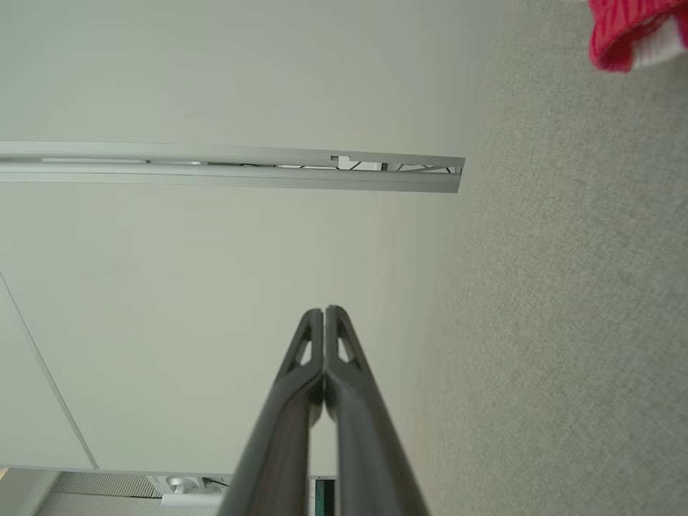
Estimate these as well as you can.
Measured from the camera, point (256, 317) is 79.2 cm away.
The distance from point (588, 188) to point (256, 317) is 70.7 cm.
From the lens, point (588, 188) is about 19.2 cm away.
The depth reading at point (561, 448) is 19.2 cm.
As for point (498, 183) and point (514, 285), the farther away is point (498, 183).
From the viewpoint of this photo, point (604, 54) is 14.1 cm away.
